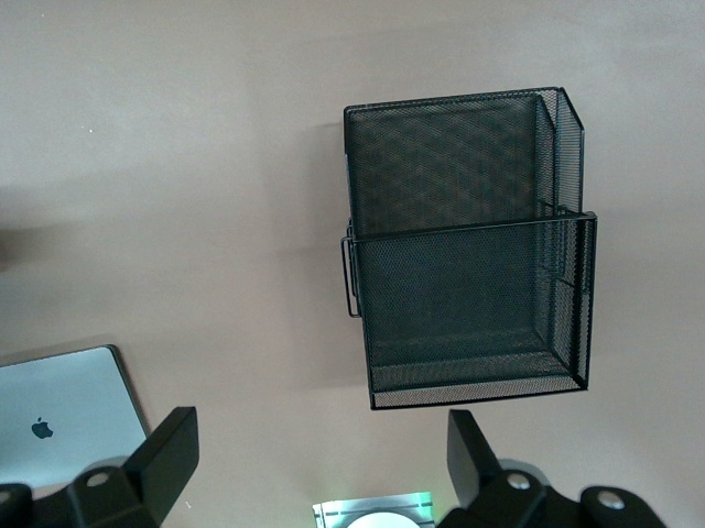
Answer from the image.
### how far away is pixel 101,173 from the camera in this shot
Measure in centimeters. Round it.
56 cm.

### Which is closer: pixel 195,322, pixel 289,21?
Pixel 289,21.

### what is distance of pixel 289,37 to the camera
Measure in centimeters. Round it.
52 cm.

### Checking: how far is pixel 87,171 from my camera right now in centimeters? Round it.
56 cm.

### What's the depth of pixel 316,231 in this frame in centimeters? Round it.
58 cm.

### How far does the camera sit from pixel 301,161 in centimeters? Round it.
56 cm.

### How far would I have to move to get from pixel 289,21 to pixel 316,231 in a straight line in centimeters? Round it.
26 cm.

